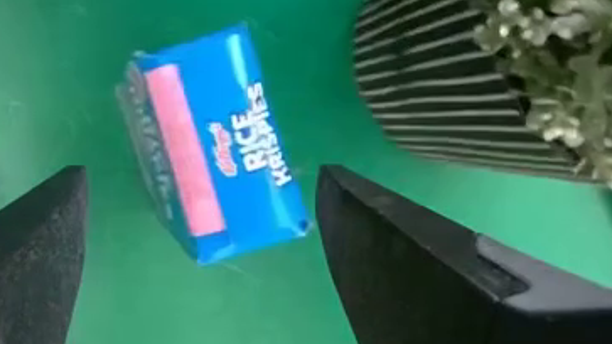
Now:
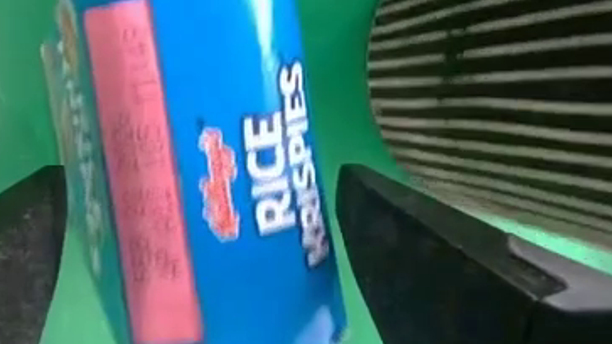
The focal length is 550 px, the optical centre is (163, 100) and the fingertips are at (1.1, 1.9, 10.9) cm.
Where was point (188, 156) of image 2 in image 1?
[205, 137]
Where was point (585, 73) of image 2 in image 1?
[471, 56]
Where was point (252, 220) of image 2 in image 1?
[242, 164]
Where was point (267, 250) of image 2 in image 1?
[253, 179]
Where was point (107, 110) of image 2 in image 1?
[163, 121]
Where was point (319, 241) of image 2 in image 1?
[282, 174]
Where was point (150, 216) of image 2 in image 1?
[190, 168]
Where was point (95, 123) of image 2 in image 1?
[158, 130]
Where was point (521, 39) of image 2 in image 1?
[435, 38]
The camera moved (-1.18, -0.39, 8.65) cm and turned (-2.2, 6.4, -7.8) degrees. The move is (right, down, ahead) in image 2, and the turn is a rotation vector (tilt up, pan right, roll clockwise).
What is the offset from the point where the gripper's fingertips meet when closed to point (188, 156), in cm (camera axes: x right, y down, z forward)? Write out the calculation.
Match in image 1: (205, 137)
Lens distortion: small
Corrected for the turn = (205, 137) rotated by (2.2, -6.4, 7.8) degrees = (140, 117)
Shift in x = 140 - 188 = -48 px
Pixels from centre = 140 - 163 = -23 px
Depth = (focal length · move right - pixels from centre · move ahead) / shift = (550 · (-1.18) - (-23) · 8.65) / (-48) = (-649 - (-198.95)) / (-48) = -450.05 / (-48) = 9.4 cm
Right of the camera = (x - centre x) · depth / focal length = (188 - 163) · 9.4 / 550 = 0.4 cm
Down from the camera = (y - centre y) · depth / focal length = (156 - 100) · 9.4 / 550 = 1.0 cm
Offset = (right, down, depth) - fingertips = (0.4, 1.0, 9.4) - (1.1, 1.9, 10.9) = (-0.7, -0.9, -1.5) cm
Between the fingers? maybe
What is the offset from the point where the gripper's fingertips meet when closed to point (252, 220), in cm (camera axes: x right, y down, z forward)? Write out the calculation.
Match in image 1: (242, 164)
Lens distortion: small
Corrected for the turn = (242, 164) rotated by (2.2, -6.4, 7.8) degrees = (172, 148)
Shift in x = 172 - 252 = -80 px
Pixels from centre = 172 - 163 = 9 px
Depth = (focal length · move right - pixels from centre · move ahead) / shift = (550 · (-1.18) - 9 · 8.65) / (-80) = (-649 - 77.85) / (-80) = -726.85 / (-80) = 9.1 cm
Right of the camera = (x - centre x) · depth / focal length = (252 - 163) · 9.1 / 550 = 1.5 cm
Down from the camera = (y - centre y) · depth / focal length = (220 - 100) · 9.1 / 550 = 2.0 cm
Offset = (right, down, depth) - fingertips = (1.5, 2.0, 9.1) - (1.1, 1.9, 10.9) = (0.4, 0.1, -1.8) cm
Between the fingers? yes
